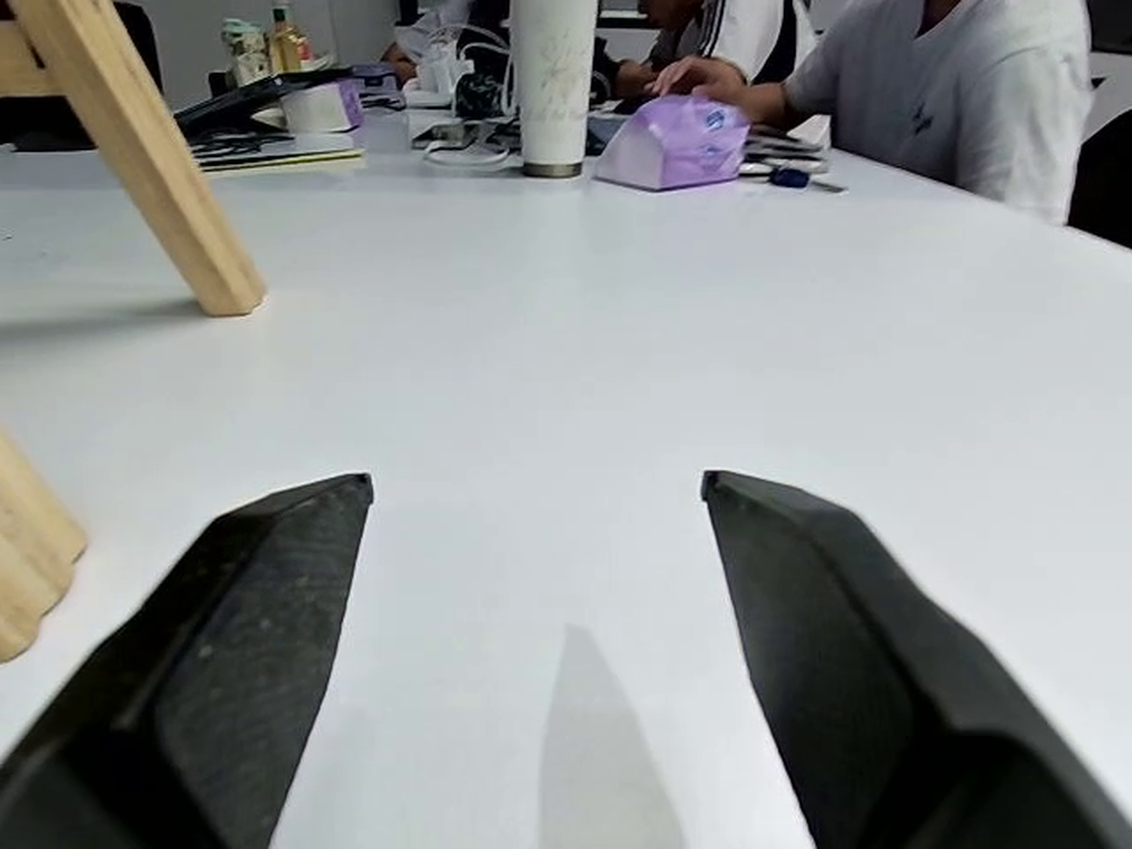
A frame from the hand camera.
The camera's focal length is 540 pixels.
width of the purple pouch @ (678,142), in inches? Number only.
3.1
Estimate how far from the lens the white tumbler @ (554,80) is. I need it in inches. Number only.
19.2
Actual length of the purple pouch @ (678,142), please. I need it in inches. Number only.
4.9
What is the distance between the camera and the purple pouch @ (678,142), in inches? Number only.
18.7
